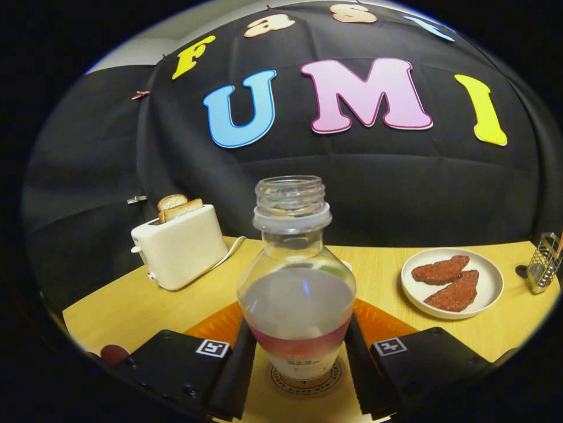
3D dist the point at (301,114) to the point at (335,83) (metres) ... 0.15
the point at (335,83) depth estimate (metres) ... 0.41
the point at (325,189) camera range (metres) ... 0.51
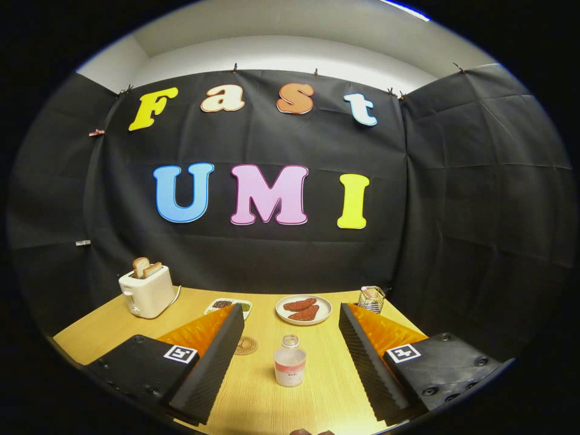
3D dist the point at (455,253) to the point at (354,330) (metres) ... 0.90
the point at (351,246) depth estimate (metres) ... 0.90
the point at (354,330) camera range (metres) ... 0.10
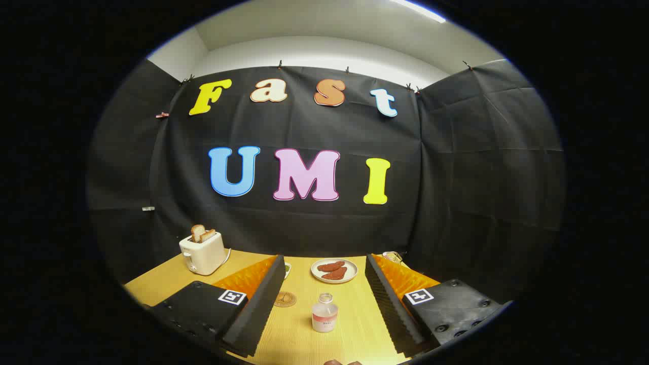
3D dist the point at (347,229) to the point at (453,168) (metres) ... 0.76
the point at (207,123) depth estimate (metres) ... 0.75
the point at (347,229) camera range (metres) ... 0.88
